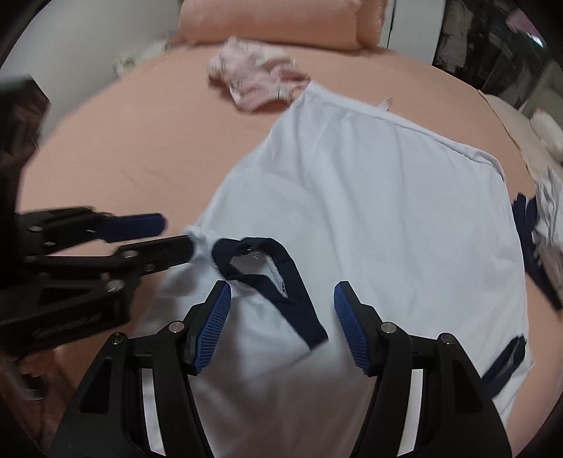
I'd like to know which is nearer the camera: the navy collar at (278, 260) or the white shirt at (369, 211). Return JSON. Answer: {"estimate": "navy collar"}
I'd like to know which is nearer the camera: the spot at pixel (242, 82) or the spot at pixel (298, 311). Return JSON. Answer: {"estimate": "spot at pixel (298, 311)"}
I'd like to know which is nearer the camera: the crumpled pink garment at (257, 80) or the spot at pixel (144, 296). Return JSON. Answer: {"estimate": "spot at pixel (144, 296)"}
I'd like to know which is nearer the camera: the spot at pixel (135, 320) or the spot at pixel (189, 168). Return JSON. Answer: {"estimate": "spot at pixel (135, 320)"}
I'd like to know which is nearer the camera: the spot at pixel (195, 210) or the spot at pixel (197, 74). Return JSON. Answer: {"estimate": "spot at pixel (195, 210)"}
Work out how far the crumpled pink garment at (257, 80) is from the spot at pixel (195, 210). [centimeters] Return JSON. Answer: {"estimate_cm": 21.9}
